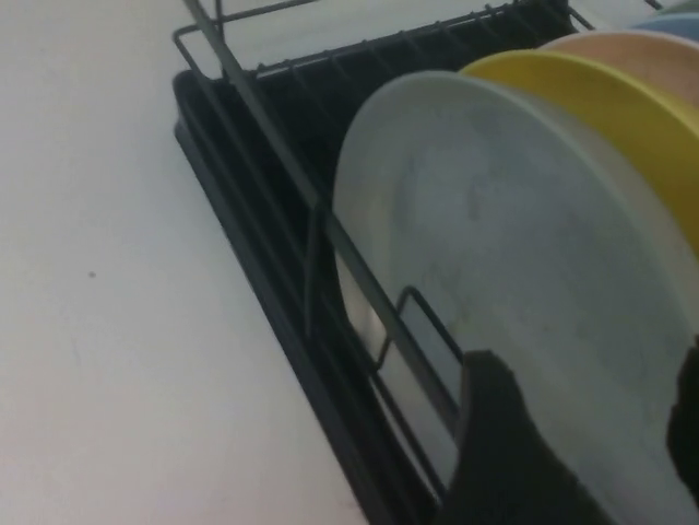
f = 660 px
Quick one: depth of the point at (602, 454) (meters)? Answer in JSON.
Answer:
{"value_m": 0.198}
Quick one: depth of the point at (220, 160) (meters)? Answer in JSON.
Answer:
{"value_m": 0.377}
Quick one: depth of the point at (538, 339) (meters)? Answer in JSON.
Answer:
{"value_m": 0.212}
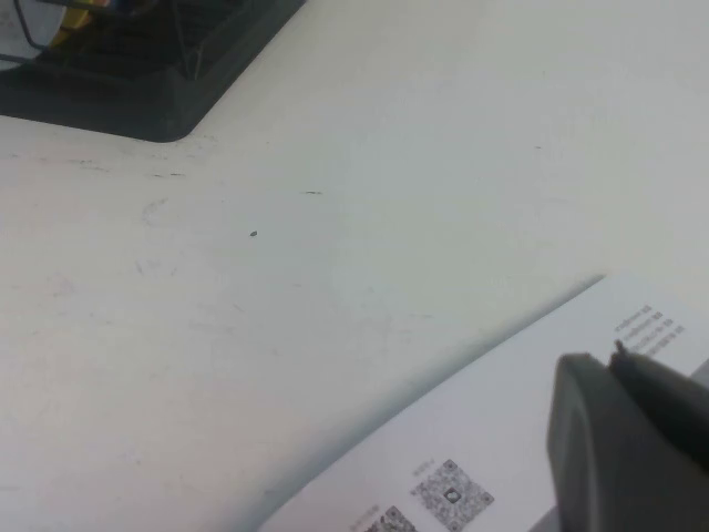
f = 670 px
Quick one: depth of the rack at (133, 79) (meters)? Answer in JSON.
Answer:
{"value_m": 0.405}
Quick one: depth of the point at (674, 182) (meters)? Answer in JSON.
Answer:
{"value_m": 0.392}
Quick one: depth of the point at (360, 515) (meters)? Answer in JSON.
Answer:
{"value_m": 0.227}
